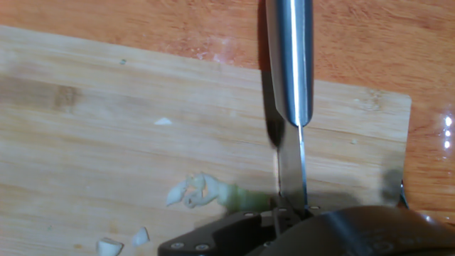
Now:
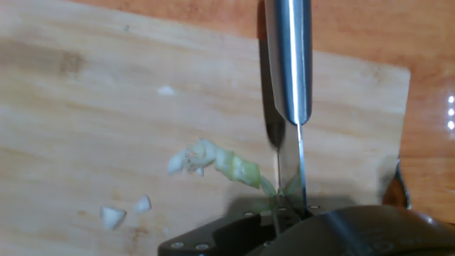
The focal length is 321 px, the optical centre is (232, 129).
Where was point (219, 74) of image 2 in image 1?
[217, 104]
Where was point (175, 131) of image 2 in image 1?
[174, 163]
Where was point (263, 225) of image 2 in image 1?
on the gripper
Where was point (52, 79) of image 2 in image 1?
[48, 113]
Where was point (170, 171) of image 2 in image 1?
[170, 204]
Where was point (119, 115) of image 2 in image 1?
[116, 148]
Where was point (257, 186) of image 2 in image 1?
hidden
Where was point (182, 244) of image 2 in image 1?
on the gripper
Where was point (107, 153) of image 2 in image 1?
[105, 187]
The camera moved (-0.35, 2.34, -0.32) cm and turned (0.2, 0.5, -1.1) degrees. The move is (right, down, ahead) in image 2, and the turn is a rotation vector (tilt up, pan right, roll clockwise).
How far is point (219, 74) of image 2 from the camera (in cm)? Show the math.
In image 1: (217, 104)
Lens distortion: small
With the camera's turn undone = (217, 104) rotated by (-0.2, -0.5, 1.1) degrees = (215, 105)
Disparity in y = 105 − 74 = 31 px
Pixels from centre = 105 − 129 = -24 px
Depth = (focal length × move down − pixels from centre × move ahead) ÷ disparity = (321 × 2.34 − (-24) × (-0.32)) ÷ 31 = (751.14 − 7.68) ÷ 31 = 743.46 ÷ 31 = 24.0 cm
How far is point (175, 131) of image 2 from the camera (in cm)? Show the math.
In image 1: (174, 163)
Lens distortion: small
With the camera's turn undone = (174, 163) rotated by (-0.2, -0.5, 1.1) degrees = (170, 163)
Disparity in y = 163 − 131 = 32 px
Pixels from centre = 163 − 129 = 34 px
Depth = (focal length × move down − pixels from centre × move ahead) ÷ disparity = (321 × 2.34 − 34 × (-0.32)) ÷ 32 = (751.14 − (-10.88)) ÷ 32 = 762.02 ÷ 32 = 23.8 cm
